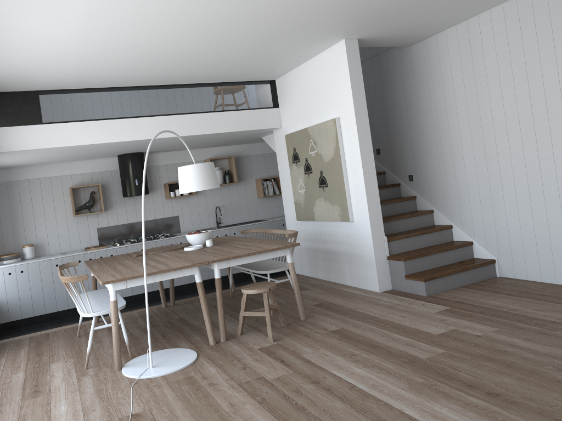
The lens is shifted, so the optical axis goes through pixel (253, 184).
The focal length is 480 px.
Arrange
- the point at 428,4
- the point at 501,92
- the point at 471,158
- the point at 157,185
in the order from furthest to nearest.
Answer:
the point at 157,185 > the point at 471,158 > the point at 501,92 > the point at 428,4

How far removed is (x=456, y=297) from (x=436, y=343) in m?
1.28

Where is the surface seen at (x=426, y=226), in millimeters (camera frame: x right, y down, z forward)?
(2170, 527, 6054)

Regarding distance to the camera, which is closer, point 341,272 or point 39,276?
point 341,272

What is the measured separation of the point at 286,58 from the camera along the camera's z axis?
5.91 meters

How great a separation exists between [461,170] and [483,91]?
3.06ft

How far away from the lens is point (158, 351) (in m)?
4.33

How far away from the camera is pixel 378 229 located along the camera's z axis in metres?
5.41

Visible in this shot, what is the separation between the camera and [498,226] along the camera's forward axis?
527 centimetres

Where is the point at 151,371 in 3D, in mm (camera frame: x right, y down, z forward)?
(-800, 1482, 3830)

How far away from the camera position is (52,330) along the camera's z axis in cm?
574

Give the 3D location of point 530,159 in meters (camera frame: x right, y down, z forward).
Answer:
(2.76, -0.25, 4.82)

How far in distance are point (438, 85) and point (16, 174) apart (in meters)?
6.08

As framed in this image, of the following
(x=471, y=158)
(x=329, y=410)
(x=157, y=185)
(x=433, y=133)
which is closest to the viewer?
(x=329, y=410)

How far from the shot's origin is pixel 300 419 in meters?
2.76

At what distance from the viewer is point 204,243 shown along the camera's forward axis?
18.2ft

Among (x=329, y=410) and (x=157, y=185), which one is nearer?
(x=329, y=410)

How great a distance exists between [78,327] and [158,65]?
300 centimetres

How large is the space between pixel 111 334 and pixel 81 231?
286cm

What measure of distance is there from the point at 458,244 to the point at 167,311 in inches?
138

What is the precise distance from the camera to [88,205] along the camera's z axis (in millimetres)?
7518

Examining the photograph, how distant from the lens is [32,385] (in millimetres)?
3948

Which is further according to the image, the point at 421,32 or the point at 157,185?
the point at 157,185
